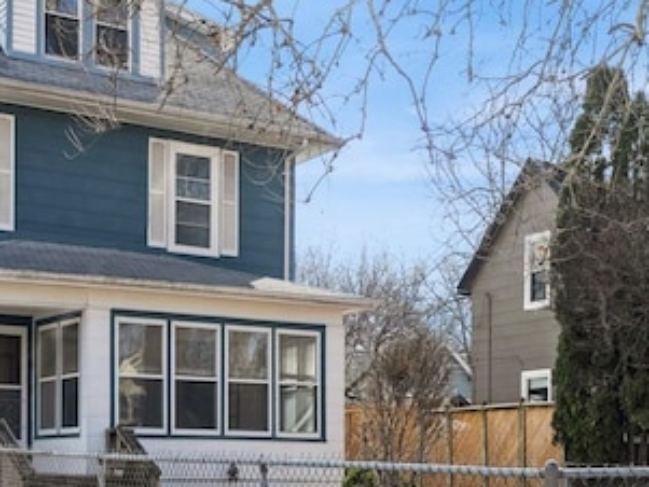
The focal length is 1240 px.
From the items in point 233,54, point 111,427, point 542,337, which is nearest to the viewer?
point 233,54

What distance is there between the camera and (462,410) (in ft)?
72.3

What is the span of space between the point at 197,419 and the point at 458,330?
24.0 m

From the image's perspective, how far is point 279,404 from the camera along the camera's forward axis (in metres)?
18.4

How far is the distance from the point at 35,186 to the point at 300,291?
4.20m

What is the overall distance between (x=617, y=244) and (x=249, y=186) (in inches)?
236

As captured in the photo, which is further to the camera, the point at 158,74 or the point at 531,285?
the point at 531,285

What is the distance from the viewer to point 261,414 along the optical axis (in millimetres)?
18255

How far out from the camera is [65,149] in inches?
734

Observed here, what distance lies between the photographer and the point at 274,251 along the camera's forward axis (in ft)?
67.4

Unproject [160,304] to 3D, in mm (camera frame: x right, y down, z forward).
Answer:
(-2244, 844, 16965)

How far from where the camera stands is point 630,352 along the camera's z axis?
18.8 meters

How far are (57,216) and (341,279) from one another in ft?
76.7

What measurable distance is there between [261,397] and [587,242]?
213 inches

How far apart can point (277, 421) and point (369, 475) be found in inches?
63.2

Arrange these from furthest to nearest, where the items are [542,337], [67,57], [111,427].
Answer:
1. [542,337]
2. [67,57]
3. [111,427]

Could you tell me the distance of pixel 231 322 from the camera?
58.5ft

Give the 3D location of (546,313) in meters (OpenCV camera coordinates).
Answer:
(4.39, 1.39, 24.47)

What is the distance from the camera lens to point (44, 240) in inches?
720

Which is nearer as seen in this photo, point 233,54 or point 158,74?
point 233,54

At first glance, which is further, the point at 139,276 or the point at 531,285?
the point at 531,285

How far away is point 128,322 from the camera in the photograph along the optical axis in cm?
1676

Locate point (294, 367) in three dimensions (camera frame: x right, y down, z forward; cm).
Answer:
(-46, 187, 1862)
